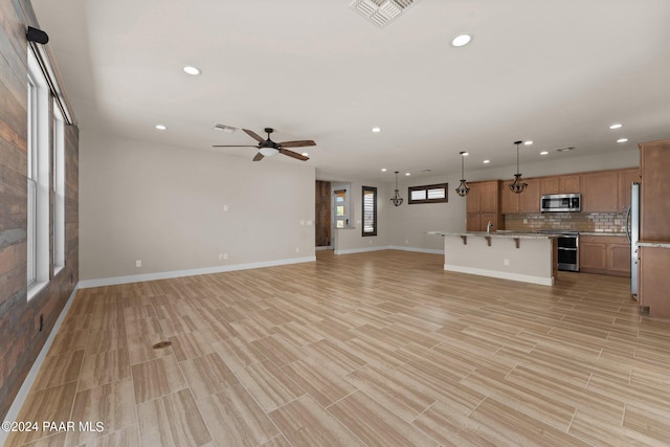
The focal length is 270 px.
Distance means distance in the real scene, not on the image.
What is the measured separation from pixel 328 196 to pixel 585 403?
9175 millimetres

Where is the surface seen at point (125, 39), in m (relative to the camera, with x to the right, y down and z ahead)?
(-1.76, -1.55, 2.24)

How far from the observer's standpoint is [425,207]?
386 inches

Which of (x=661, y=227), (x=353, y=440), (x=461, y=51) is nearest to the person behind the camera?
(x=353, y=440)

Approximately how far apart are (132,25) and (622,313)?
6.03 meters

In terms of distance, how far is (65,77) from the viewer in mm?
2871

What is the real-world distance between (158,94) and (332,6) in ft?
8.25

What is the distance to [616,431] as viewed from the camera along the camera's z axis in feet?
4.91

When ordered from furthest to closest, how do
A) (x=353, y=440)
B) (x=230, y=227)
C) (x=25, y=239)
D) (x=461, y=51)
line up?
(x=230, y=227)
(x=461, y=51)
(x=25, y=239)
(x=353, y=440)

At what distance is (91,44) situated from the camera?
2311 millimetres

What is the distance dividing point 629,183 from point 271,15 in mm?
7601

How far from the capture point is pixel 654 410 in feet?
5.47

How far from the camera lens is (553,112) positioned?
3.77 m

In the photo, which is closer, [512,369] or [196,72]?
[512,369]

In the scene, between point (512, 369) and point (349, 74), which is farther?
point (349, 74)

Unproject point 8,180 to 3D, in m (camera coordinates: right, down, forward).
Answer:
(-1.94, -0.26, 1.59)

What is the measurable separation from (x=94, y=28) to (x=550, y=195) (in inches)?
337

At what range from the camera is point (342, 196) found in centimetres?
1045

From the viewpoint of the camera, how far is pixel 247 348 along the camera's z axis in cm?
251

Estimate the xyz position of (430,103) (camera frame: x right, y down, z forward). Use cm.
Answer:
(126, -158, 350)

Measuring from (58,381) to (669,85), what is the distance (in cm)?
647

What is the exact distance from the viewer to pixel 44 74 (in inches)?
93.0

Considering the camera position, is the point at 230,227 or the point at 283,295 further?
the point at 230,227
